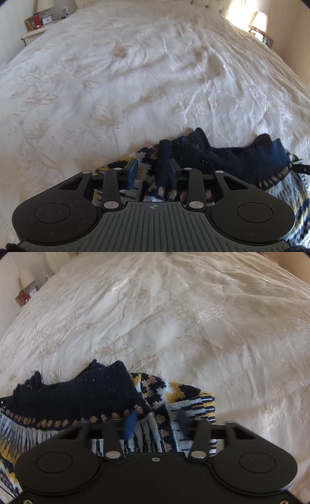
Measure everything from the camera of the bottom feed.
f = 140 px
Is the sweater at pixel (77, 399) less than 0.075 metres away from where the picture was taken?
No.
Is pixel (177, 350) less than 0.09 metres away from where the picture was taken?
No.
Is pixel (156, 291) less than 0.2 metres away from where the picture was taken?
No.
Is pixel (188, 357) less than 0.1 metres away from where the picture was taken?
No.
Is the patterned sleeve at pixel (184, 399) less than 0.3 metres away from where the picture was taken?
Yes.
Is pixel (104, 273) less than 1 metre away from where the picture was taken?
Yes.
